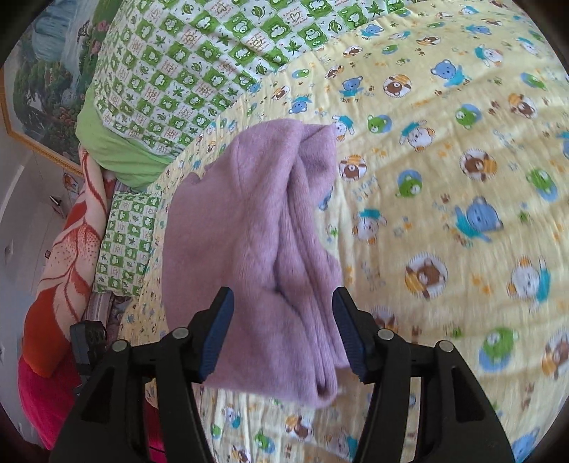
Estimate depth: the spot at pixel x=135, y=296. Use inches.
21.4 in, roughly.
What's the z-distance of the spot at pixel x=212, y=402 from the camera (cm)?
Somewhere near 20.4 cm.
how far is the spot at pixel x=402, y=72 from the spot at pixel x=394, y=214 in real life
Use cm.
Close to 15.7 cm.
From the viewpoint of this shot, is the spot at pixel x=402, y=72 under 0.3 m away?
Yep
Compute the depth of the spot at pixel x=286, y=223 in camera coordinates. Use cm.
It's about 15.4 cm away.
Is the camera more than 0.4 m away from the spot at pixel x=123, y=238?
Yep
